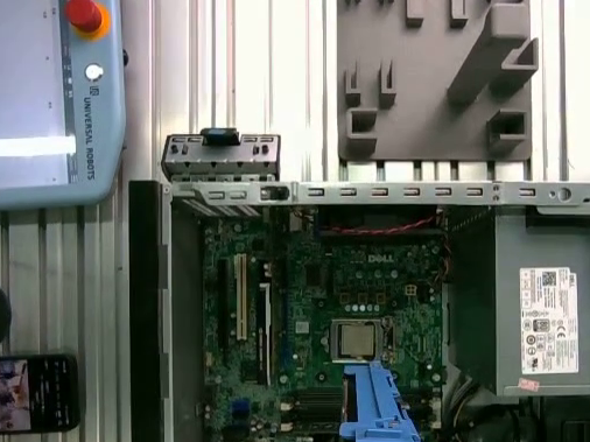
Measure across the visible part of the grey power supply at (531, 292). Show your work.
Real size ≈ 12.4 cm
Edge pixels: (531, 218), (531, 390)
Apparent size = 390 - 218 = 172 px
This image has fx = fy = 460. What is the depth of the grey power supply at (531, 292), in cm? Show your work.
Distance = focal length * real size / apparent size = 460 * 12.4 / 172 = 33.2 cm
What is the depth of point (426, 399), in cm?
46.8
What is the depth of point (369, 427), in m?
0.157
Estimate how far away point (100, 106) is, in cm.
43.8
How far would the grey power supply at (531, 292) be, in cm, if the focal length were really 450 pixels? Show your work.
Distance = focal length * real size / apparent size = 450 * 12.4 / 172 = 32.4 cm
